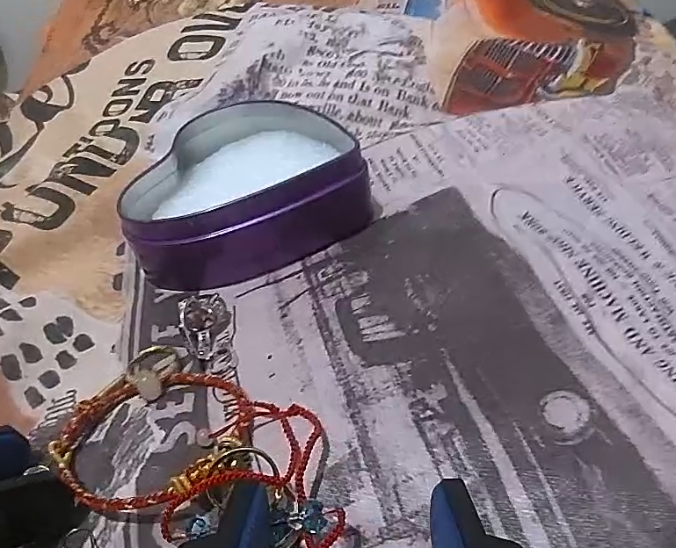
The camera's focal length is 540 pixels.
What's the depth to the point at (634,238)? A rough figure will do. 18 cm
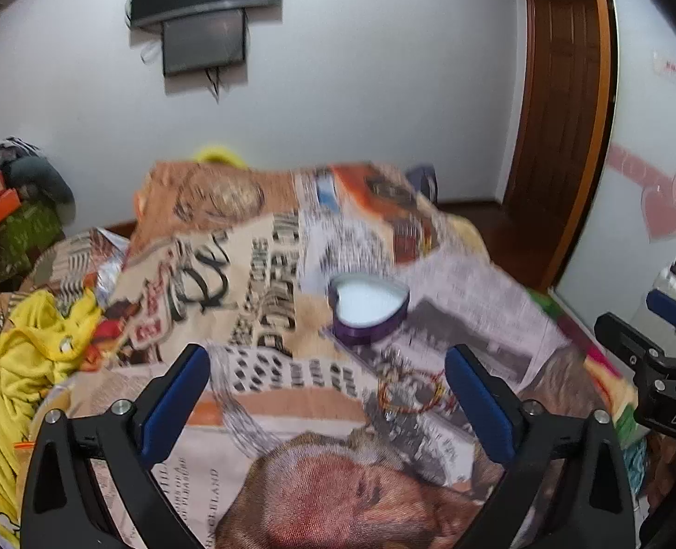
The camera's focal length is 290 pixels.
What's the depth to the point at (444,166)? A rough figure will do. 174 cm
